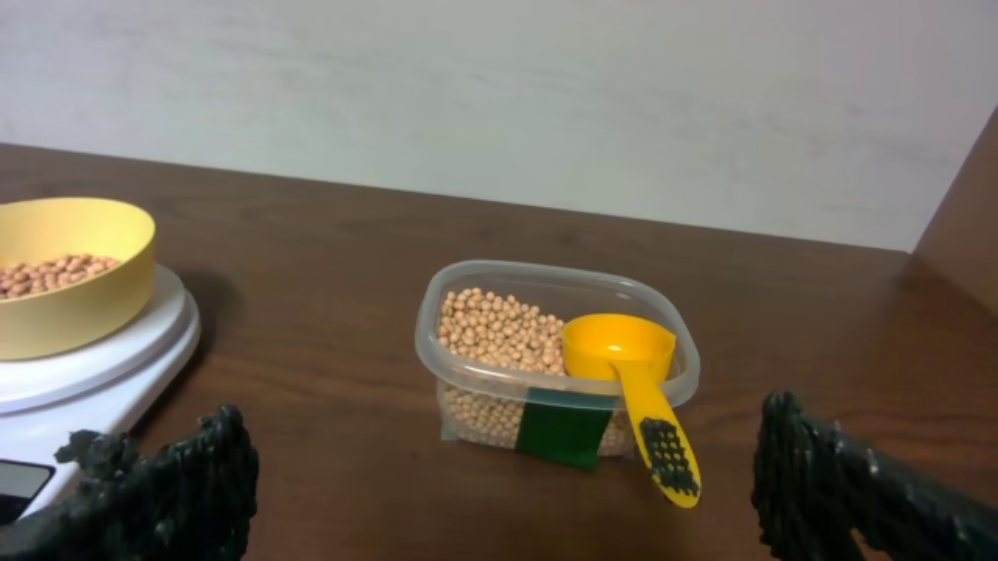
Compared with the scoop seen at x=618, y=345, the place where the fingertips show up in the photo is lower.
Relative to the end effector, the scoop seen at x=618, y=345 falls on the right.
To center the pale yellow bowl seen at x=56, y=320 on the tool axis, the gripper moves 21.8 cm to the left and 5.1 cm down.
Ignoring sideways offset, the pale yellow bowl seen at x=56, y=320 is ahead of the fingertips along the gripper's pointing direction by 14.4 cm.
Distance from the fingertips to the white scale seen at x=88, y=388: 27.4 cm.
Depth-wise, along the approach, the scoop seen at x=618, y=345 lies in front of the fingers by 19.3 cm.
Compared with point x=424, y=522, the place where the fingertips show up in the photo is higher.
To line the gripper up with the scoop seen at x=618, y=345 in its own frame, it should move 7.4 cm to the right and 9.5 cm down.
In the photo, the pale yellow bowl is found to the left of the gripper.
